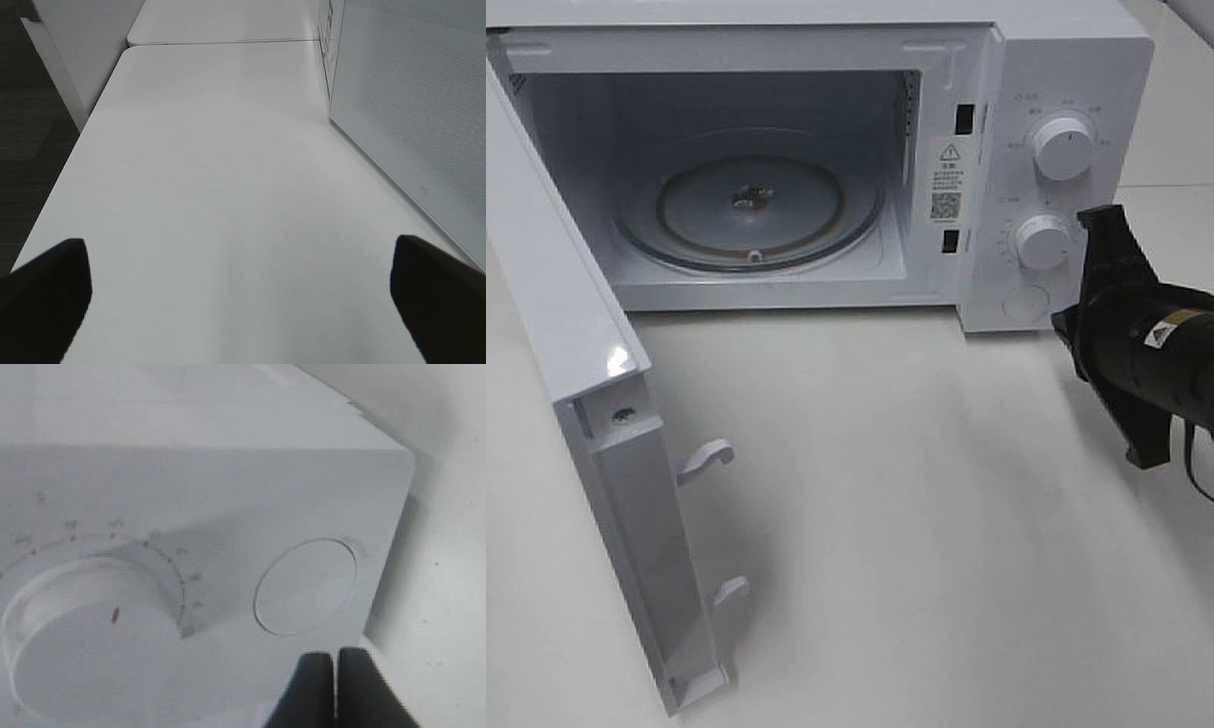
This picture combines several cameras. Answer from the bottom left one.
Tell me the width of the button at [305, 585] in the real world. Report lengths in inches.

1.4 in

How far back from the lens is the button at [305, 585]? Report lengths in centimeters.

17.8 cm

